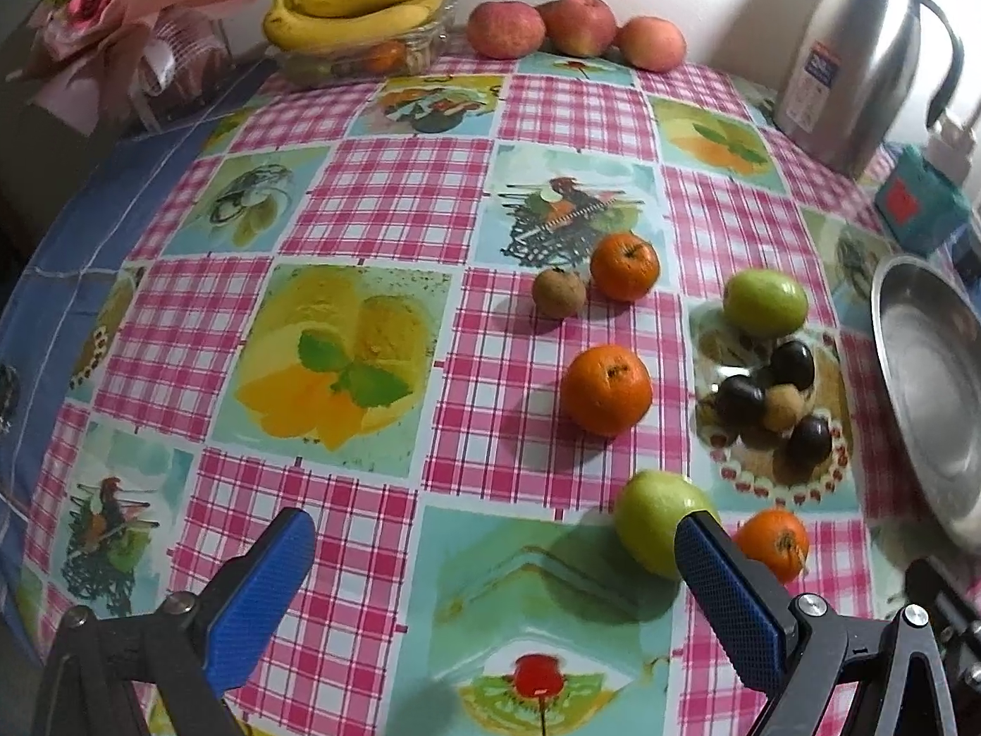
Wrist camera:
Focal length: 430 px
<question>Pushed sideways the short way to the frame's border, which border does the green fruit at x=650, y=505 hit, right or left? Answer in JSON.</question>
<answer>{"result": "right"}</answer>
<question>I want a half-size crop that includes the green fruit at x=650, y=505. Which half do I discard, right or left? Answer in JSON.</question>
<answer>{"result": "left"}</answer>
